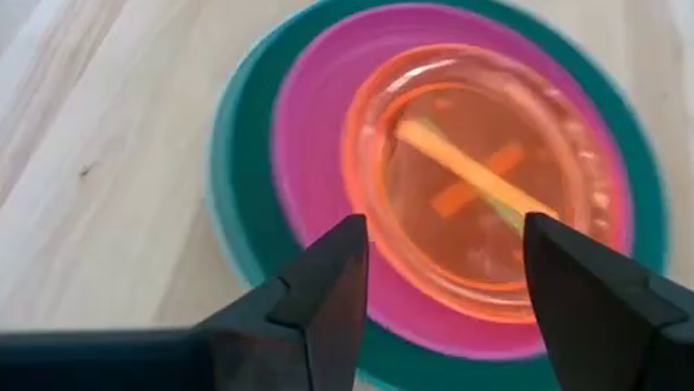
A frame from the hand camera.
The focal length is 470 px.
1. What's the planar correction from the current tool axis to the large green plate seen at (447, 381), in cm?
right by 1.0 centimeters, down by 9.2 centimeters
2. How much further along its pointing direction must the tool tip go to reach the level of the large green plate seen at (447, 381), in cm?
5.2 centimeters
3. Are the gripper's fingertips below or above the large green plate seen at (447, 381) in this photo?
above
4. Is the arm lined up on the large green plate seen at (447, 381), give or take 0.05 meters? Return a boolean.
false
